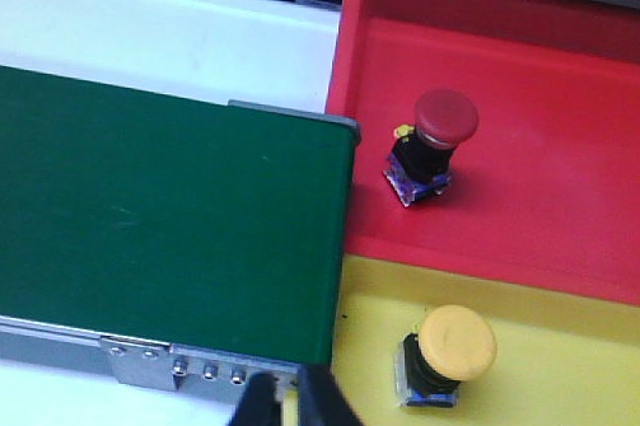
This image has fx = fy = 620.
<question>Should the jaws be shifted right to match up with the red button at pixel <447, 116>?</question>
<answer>Yes.</answer>
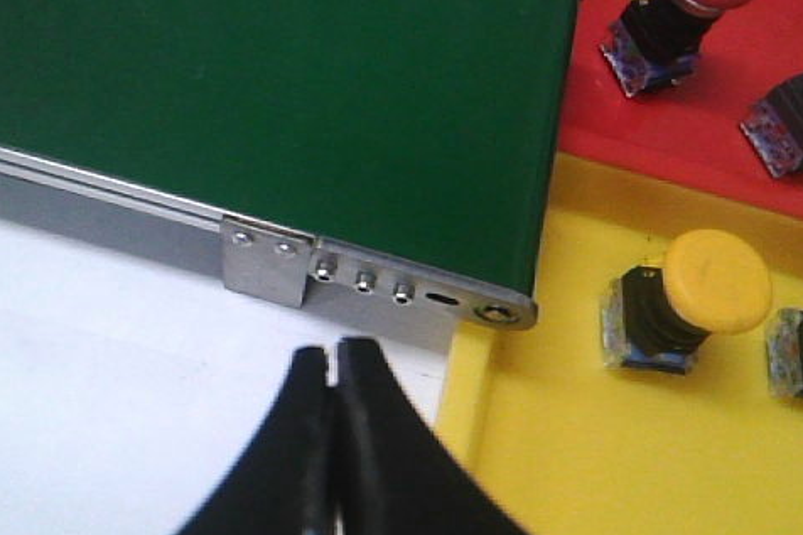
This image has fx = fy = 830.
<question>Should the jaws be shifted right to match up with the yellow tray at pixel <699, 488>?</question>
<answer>Yes.</answer>
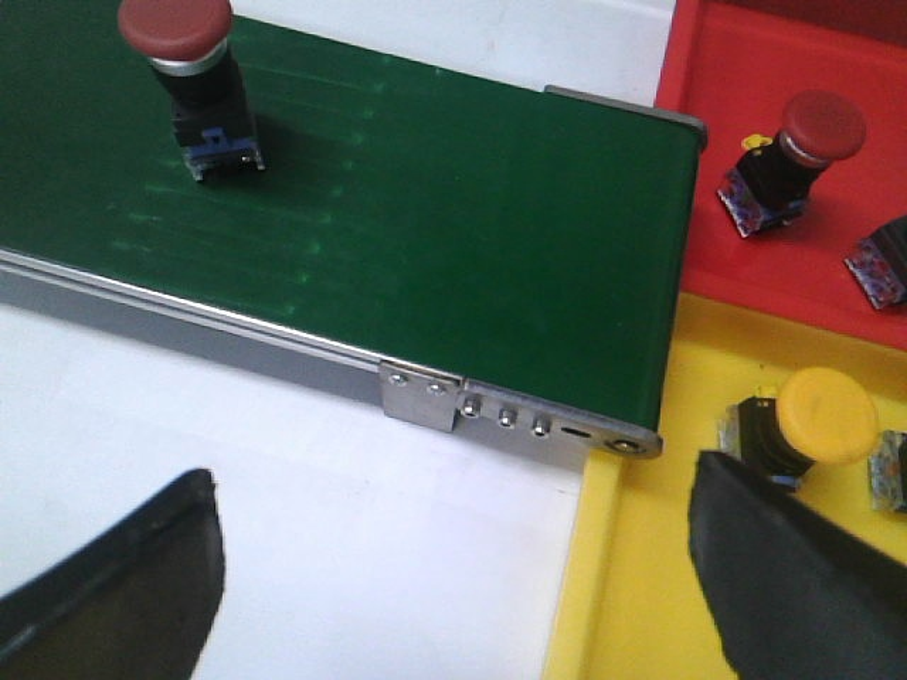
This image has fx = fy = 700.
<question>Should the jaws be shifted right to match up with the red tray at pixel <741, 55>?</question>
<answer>Yes.</answer>
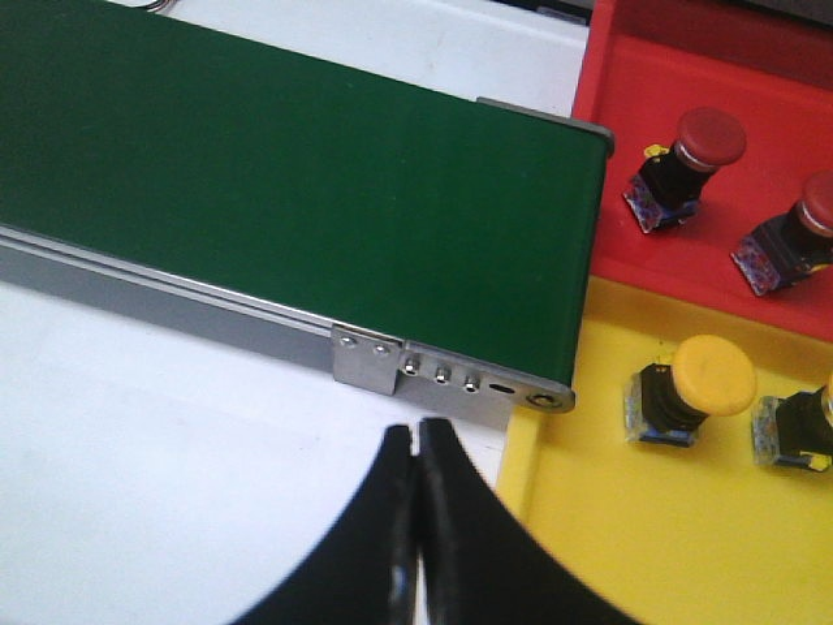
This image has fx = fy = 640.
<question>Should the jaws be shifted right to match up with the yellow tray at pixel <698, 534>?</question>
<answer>Yes.</answer>
